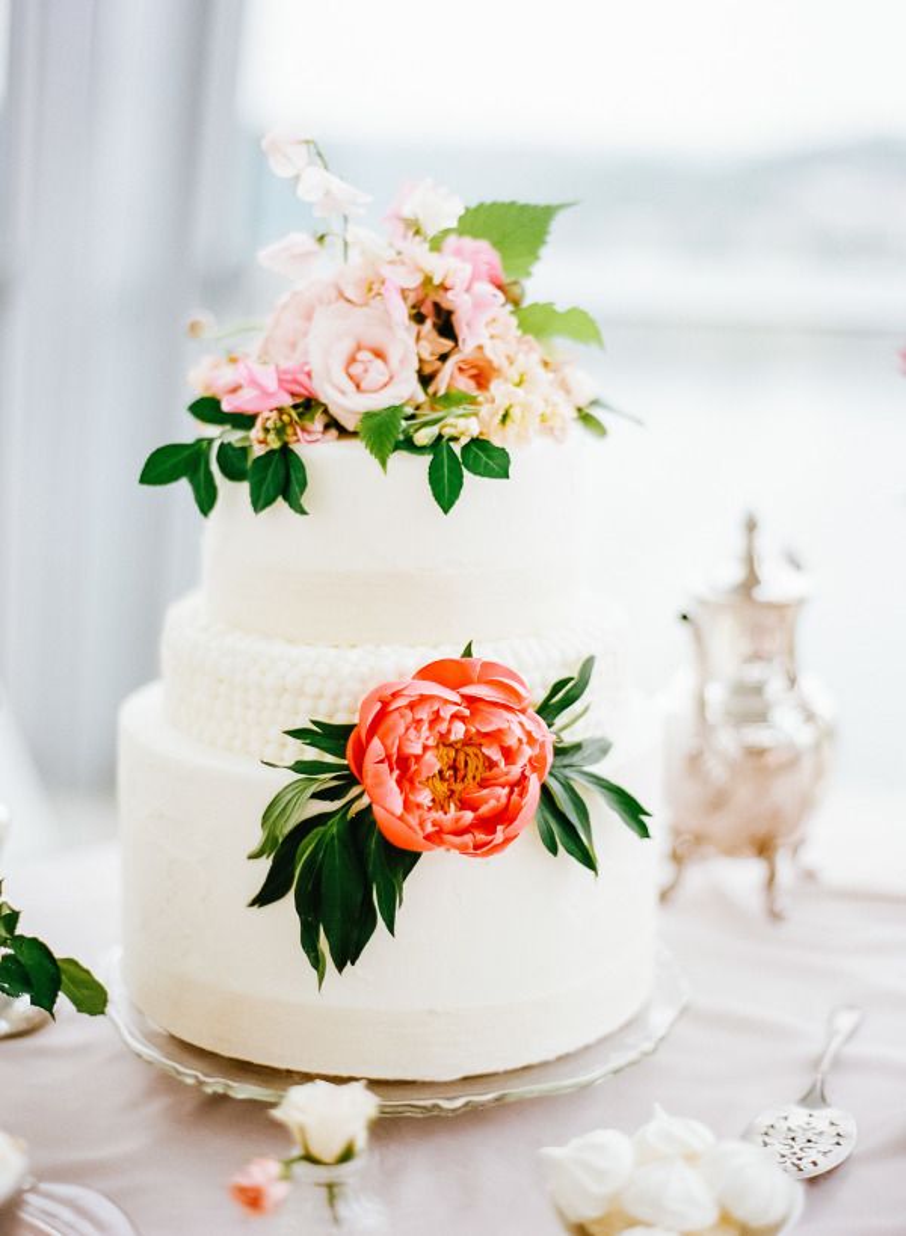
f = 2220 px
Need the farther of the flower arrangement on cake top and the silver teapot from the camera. The silver teapot
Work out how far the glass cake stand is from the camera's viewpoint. 115.7 centimetres
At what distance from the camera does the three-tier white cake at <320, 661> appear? 114.5 centimetres
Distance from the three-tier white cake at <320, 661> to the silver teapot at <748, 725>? 38.5 centimetres
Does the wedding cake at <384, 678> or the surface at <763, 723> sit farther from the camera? The surface at <763, 723>
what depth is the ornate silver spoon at 115.6 centimetres
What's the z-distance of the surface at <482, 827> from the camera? 109.0 centimetres
